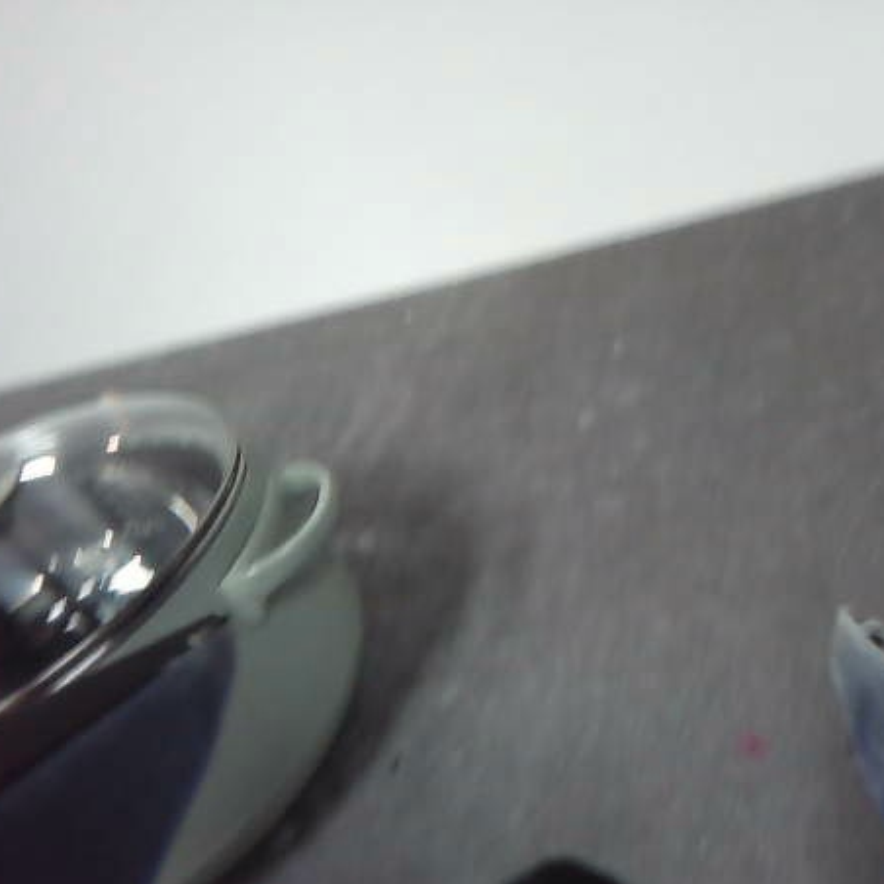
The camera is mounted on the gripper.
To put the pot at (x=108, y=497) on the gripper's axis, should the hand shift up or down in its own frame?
Down.
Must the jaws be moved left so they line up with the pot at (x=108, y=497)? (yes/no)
Yes.
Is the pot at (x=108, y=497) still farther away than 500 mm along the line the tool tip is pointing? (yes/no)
No.
